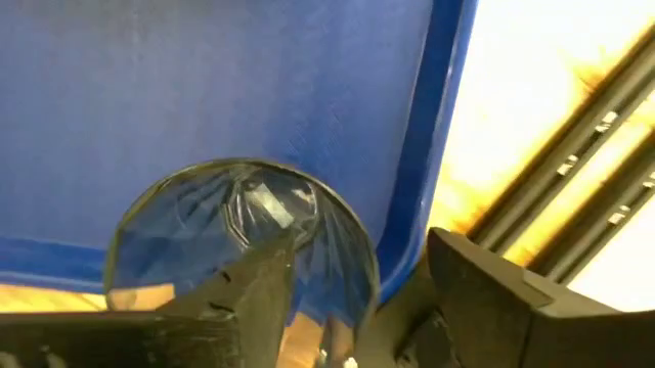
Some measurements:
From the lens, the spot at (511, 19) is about 0.22 m away.
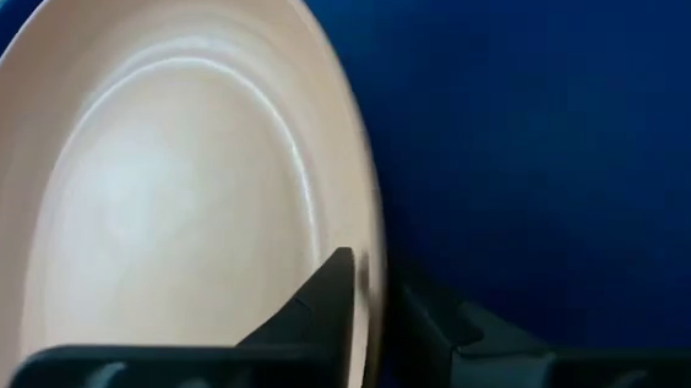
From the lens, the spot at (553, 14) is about 0.12 m away.
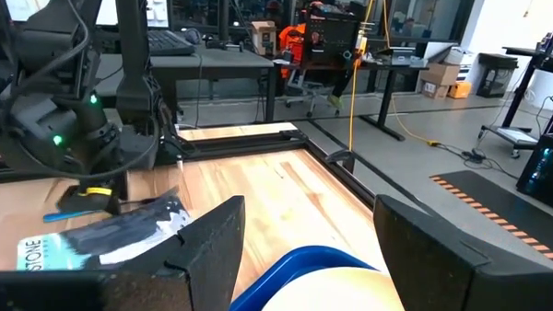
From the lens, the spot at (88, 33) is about 0.35 m away.
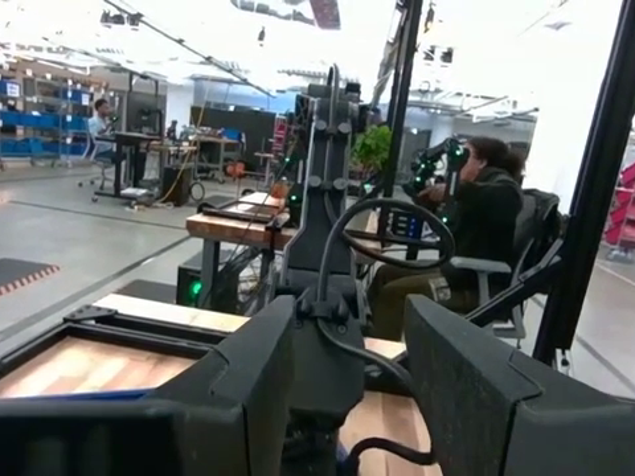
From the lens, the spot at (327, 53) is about 5.18 m away.
